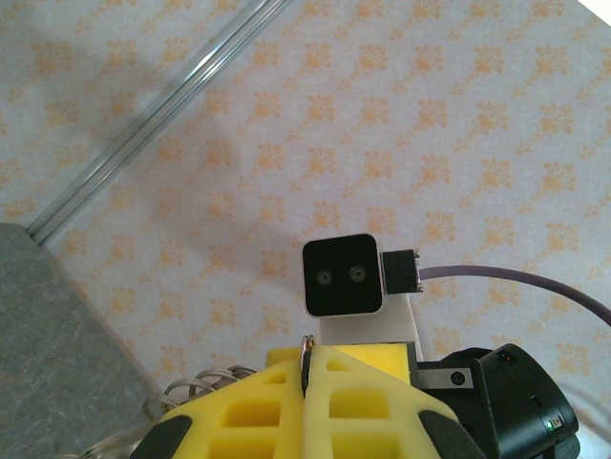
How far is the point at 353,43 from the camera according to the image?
65.1cm

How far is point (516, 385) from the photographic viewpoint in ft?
0.692

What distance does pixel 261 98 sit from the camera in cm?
66.8

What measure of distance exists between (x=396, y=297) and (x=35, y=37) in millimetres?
512

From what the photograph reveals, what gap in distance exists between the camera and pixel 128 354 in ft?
2.200

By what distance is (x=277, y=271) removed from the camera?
647 mm

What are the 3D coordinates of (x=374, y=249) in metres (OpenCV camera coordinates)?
(0.038, 0.010, 0.196)

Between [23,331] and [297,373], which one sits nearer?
[297,373]

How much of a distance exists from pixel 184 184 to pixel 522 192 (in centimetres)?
57.2

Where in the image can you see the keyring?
(306, 342)

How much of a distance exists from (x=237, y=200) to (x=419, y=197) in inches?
12.28

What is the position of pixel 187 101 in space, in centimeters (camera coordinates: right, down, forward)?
(-20.5, -23.3, 67.8)

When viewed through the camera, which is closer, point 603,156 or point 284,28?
point 603,156

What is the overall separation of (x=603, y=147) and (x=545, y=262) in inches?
7.87

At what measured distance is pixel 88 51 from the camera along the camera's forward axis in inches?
19.71

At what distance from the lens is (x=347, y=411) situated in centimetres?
7.1

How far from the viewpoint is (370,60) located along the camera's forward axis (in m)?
0.646
